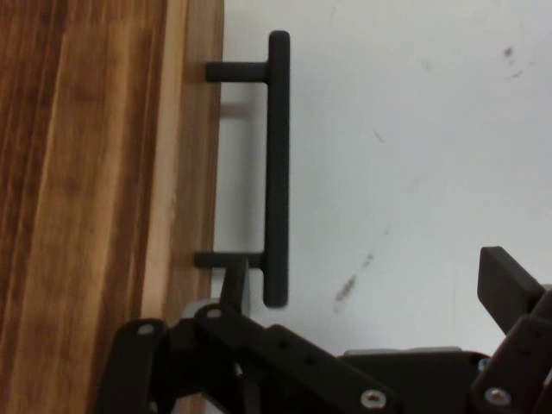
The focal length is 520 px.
camera depth of the spot at <4, 97> (centimeters):
26.7
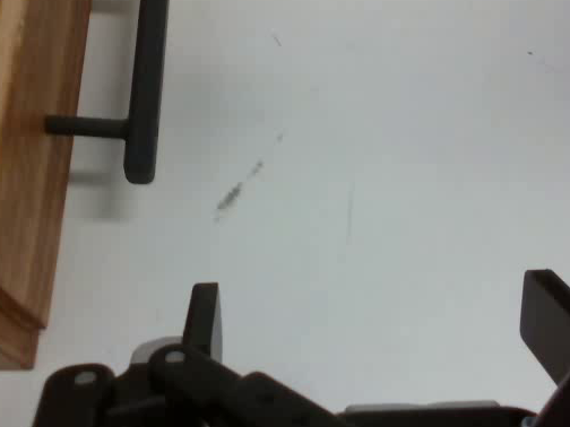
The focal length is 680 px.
camera depth of the spot at <98, 157> (centimeters):
40.3
